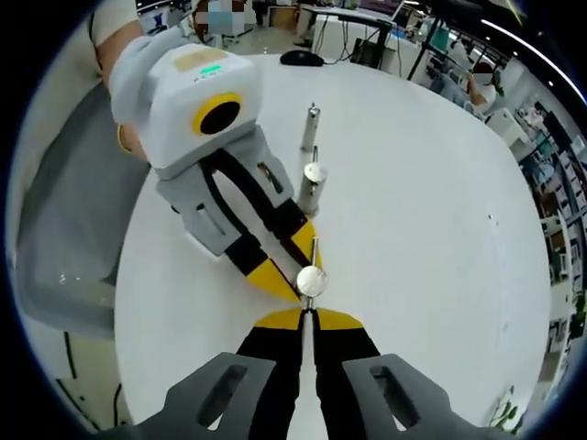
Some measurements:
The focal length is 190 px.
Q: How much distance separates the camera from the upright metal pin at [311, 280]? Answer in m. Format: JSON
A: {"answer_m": 0.115}
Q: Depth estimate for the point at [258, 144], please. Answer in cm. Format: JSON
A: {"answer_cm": 12.7}
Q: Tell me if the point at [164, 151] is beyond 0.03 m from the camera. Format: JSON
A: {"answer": true}
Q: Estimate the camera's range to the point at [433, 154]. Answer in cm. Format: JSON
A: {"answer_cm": 27.8}
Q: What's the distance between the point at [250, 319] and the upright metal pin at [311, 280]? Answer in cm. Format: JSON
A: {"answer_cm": 8.6}
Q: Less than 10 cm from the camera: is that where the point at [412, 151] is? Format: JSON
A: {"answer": false}
